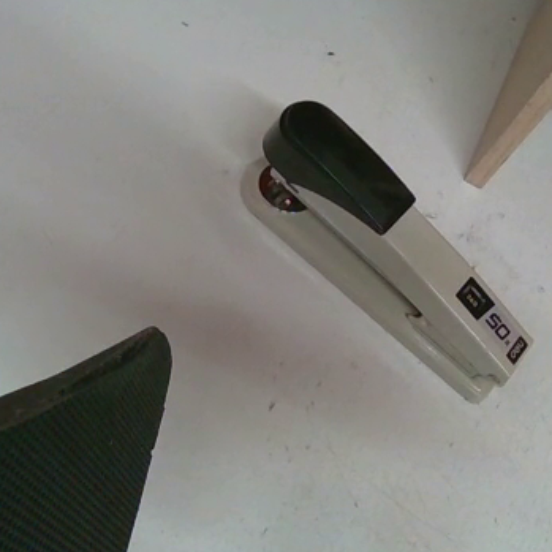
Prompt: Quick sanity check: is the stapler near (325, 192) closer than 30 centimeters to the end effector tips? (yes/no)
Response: yes

